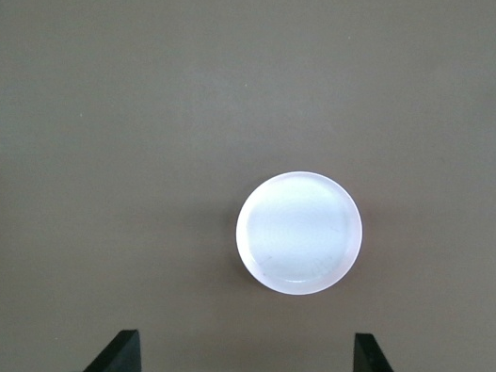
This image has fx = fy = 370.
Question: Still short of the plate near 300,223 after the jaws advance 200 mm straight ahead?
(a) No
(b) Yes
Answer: (b)

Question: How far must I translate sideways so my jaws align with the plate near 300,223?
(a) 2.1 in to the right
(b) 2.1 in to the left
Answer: (a)

